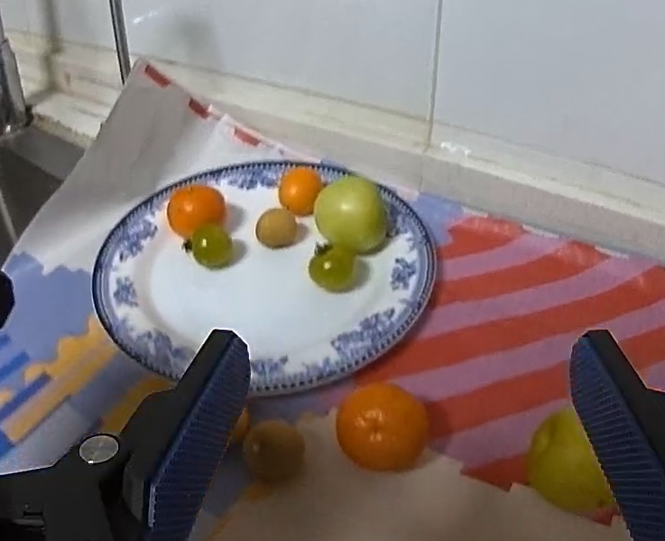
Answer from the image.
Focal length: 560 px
Query: What's the spatial distance between the patterned mat near (x=582, y=288) and the yellow-green apple near (x=568, y=461) in inches?
Result: About 6.2 inches
Query: What's the camera depth reading for the brown fruit near (x=272, y=451) in inches?
Result: About 9.3 inches
Query: Which one is closer to the lens, the yellow-green apple near (x=568, y=461) or the pale green apple near (x=349, y=214), in this image?
Result: The yellow-green apple
Query: Find the real distance, not the image one, between the brown fruit near (x=272, y=451) and the spot at pixel (x=13, y=173). (Unit: inches)
Result: About 17.1 inches
Query: What distance separates the blue-rimmed plate near (x=401, y=288) from the pale green apple near (x=349, y=214) in inches?
Result: About 2.2 inches
Query: Can you tell if the patterned mat near (x=582, y=288) is closer to the camera than the orange near (x=383, y=424)?
Result: No
Query: Between the spot at pixel (x=66, y=97) and the blue-rimmed plate near (x=401, y=288), what's closest to the camera?
Result: The blue-rimmed plate near (x=401, y=288)
